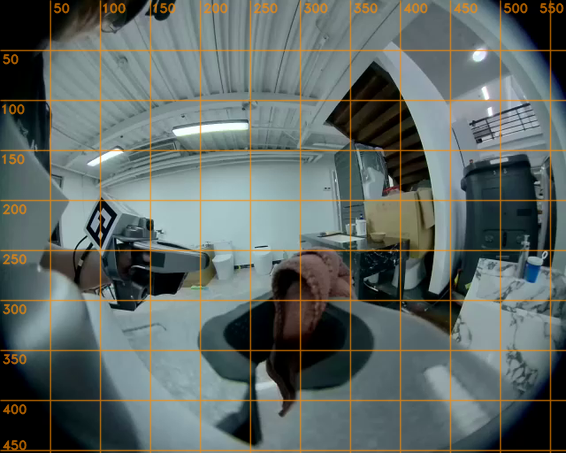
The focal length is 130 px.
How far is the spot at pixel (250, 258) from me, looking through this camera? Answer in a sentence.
The depth is 10.0 ft.
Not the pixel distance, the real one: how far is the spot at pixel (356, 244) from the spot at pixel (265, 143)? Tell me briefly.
~10.2 ft
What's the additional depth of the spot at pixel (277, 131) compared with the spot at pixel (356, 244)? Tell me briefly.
Close to 5.6 ft.
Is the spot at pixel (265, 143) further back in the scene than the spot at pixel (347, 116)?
Yes.
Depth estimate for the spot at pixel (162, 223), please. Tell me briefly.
Somewhere near 8.6 ft.
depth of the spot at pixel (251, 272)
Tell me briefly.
Depth: 9.0 ft.
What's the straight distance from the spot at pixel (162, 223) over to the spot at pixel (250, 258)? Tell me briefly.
7.8 ft or so.
